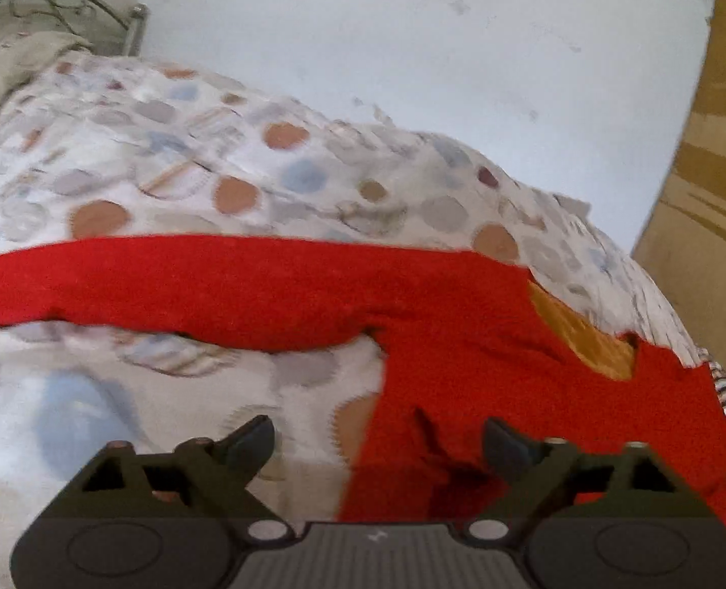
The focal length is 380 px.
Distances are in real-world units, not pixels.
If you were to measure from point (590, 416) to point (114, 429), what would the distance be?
0.293 meters

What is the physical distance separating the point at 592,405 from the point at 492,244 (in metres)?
0.233

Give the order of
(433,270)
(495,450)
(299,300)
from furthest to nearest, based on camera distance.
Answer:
(433,270)
(299,300)
(495,450)

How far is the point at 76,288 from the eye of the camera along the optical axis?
201mm

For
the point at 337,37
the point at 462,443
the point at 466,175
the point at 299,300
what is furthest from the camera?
the point at 337,37

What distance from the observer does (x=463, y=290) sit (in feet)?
0.974

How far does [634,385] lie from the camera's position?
28.8 centimetres

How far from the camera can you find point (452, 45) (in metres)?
1.078

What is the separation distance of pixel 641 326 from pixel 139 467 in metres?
0.553

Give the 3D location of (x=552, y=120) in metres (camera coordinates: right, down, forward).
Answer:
(0.665, -0.643, 1.120)

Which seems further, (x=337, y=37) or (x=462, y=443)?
(x=337, y=37)

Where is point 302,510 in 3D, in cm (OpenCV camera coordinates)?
(-2.7, 9.3, 14.3)

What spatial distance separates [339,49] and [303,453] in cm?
137.7

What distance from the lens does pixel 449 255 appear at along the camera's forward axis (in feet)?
1.115

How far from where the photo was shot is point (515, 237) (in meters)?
0.443

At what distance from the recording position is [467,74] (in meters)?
1.117

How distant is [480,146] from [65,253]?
4.222 ft

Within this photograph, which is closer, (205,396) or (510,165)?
(205,396)

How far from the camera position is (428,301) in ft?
0.929

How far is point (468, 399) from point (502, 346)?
0.066m

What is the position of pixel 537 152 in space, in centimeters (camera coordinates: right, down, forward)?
(61.7, -52.6, 118.6)

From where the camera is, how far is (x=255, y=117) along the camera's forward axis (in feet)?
1.527

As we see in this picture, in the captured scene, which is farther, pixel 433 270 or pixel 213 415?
pixel 433 270
